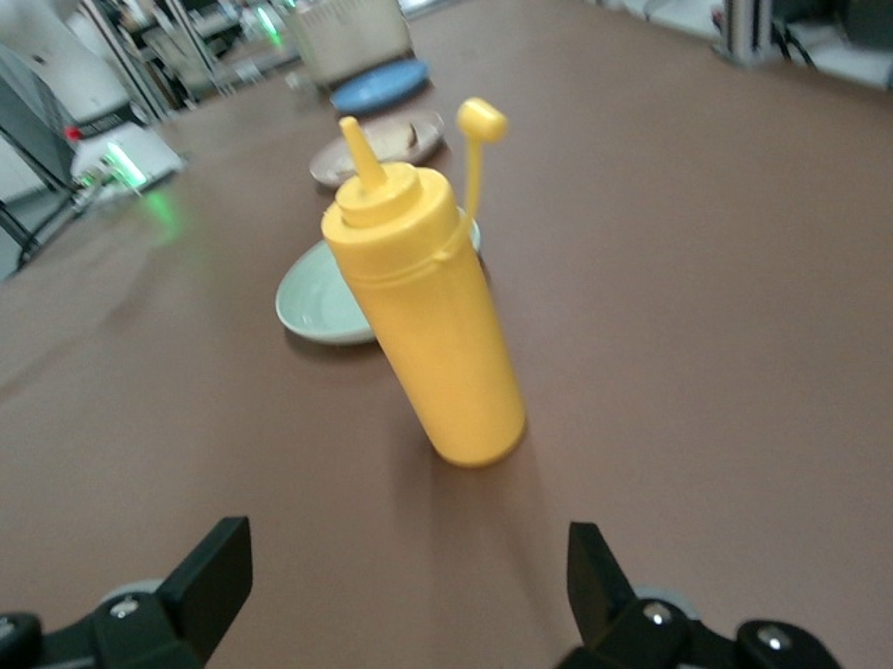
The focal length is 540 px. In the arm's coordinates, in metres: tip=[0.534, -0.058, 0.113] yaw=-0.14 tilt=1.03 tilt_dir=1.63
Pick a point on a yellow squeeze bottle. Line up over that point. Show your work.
Yellow squeeze bottle: pixel (395, 230)
Where the gripper would land: (510, 668)
Error right in the image ≈ 0.007 m (measured parallel to the ground, though from here the point appears left of the landing spot)
Error up in the image ≈ 0.103 m
Image right, in the arm's axes = (cos(yaw), sin(yaw)) = (cos(-0.14), sin(-0.14)) = (0.990, -0.140)
Image up, in the arm's axes = (-sin(yaw), cos(yaw)) = (0.140, 0.990)
Move = error right · image right + error up · image up = 0.007 · (0.990, -0.140) + 0.103 · (0.140, 0.990) = (0.021, 0.101) m
Target = tip + move = (0.534, -0.058) + (0.021, 0.101) = (0.555, 0.043) m
Length of the move = √(0.021² + 0.101²) = 0.103 m
Lined up already (within 0.02 m)? 0.103 ≥ 0.02, so no
